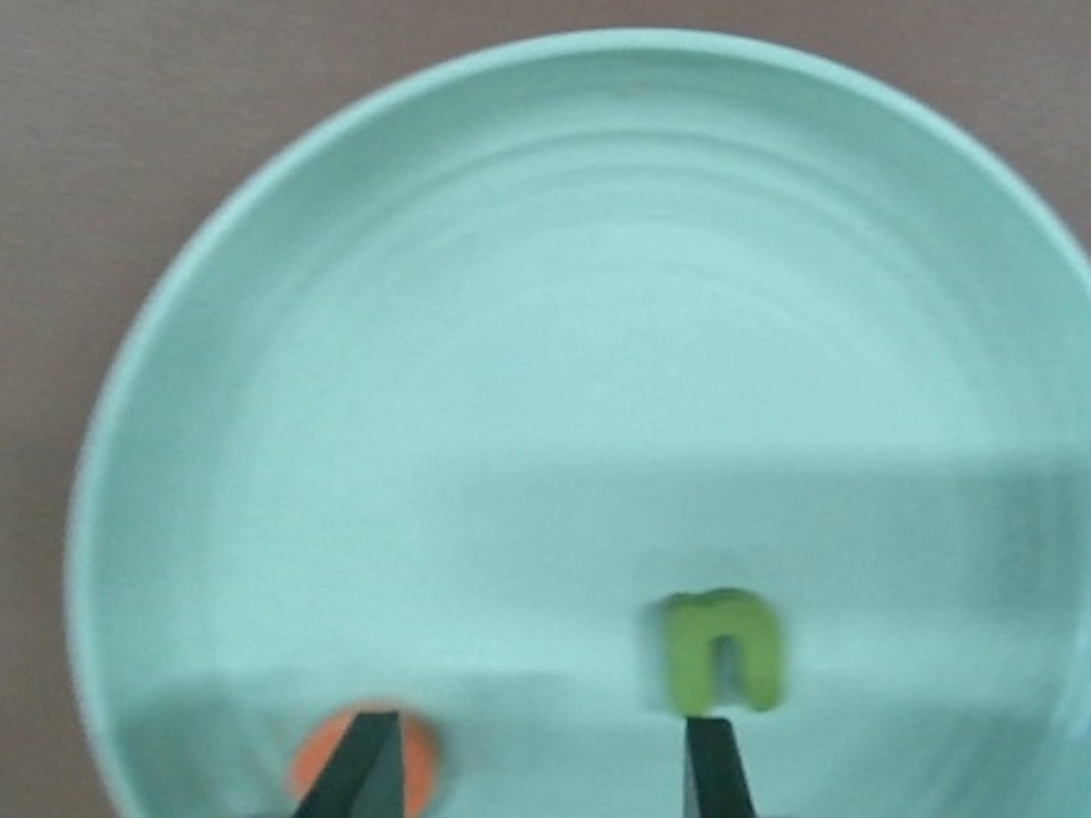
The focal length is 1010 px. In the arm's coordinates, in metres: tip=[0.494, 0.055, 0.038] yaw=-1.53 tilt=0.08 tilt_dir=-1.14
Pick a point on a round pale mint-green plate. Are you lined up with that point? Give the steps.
Round pale mint-green plate: at (602, 324)
Going straight down, the gripper lands at: (543, 692)
Offset right in the image ≈ 0.012 m
Offset up in the image ≈ 0.073 m
Image right, in the arm's axes = (cos(yaw), sin(yaw)) = (cos(-1.53), sin(-1.53)) = (0.041, -0.999)
Image up, in the arm's axes = (-sin(yaw), cos(yaw)) = (0.999, 0.041)
Move = offset right × image right + offset up × image up = 0.012 × (0.041, -0.999) + 0.073 × (0.999, 0.041) = (0.073, -0.009) m
Target = tip + move = (0.494, 0.055) + (0.073, -0.009) = (0.567, 0.046) m
Distance to move = √(0.073² + (-0.009)²) = 0.074 m
Lined up (within 0.02 m)? 0.074 ≥ 0.02, so no
